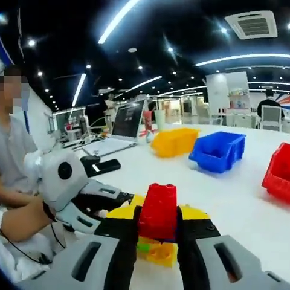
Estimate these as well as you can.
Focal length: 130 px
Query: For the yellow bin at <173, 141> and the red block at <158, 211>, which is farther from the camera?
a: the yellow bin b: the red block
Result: a: the yellow bin
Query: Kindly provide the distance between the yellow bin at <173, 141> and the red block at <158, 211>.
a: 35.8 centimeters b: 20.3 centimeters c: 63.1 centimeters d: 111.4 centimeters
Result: a: 35.8 centimeters
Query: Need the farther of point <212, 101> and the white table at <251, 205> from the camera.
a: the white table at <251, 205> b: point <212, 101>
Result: b: point <212, 101>
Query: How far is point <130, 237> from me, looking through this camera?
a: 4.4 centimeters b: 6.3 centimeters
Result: b: 6.3 centimeters
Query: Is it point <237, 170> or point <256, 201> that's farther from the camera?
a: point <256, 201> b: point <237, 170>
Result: b: point <237, 170>
